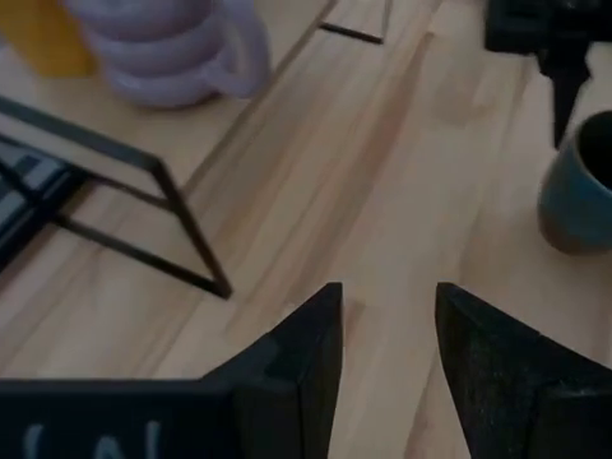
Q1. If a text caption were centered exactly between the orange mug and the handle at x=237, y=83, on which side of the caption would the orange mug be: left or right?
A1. Left

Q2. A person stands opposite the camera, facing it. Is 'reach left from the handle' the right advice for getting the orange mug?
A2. No

